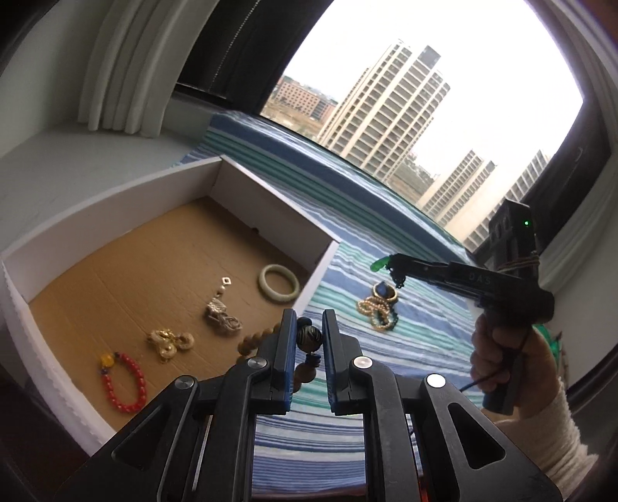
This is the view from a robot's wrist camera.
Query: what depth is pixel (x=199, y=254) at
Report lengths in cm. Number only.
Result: 38.7
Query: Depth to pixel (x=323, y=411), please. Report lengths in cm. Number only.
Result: 30.5
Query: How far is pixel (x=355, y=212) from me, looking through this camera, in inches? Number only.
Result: 31.7
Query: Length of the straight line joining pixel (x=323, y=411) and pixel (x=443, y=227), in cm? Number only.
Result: 105.3
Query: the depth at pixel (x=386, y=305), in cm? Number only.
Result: 55.0
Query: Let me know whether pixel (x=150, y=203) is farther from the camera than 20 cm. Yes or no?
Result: yes
